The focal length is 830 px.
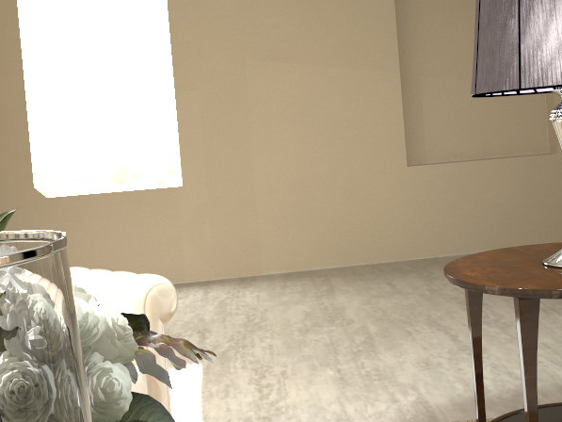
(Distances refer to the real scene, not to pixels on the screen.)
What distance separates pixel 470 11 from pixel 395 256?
5.61 ft

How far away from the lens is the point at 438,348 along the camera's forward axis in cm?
327

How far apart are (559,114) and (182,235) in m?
3.59

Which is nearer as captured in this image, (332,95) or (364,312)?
(364,312)

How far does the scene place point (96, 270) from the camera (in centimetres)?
232

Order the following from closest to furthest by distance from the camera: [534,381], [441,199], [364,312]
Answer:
[534,381] < [364,312] < [441,199]

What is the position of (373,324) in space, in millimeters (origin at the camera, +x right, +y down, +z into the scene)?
(415, 507, 3757)

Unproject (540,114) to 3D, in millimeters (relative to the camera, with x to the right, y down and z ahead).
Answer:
(1768, -654, 5552)

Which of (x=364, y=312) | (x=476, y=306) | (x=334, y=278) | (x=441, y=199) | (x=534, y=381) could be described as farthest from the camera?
(x=441, y=199)

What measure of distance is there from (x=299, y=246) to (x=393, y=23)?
1558 millimetres

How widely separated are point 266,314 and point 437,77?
7.24 feet

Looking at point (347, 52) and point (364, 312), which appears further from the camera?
point (347, 52)

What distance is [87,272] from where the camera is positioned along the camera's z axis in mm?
2319

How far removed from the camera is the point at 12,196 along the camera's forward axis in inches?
205

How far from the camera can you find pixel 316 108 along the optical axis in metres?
5.29

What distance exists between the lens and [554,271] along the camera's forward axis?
1.94m

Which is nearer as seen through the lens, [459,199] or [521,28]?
[521,28]

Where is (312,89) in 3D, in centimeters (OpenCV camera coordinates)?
(20, -77, 528)

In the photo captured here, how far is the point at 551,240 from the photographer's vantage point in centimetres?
548

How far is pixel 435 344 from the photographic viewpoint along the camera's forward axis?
10.9 feet

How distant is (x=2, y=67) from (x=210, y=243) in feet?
5.43

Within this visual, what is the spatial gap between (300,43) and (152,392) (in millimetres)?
3495

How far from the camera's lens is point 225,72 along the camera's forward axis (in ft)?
17.2
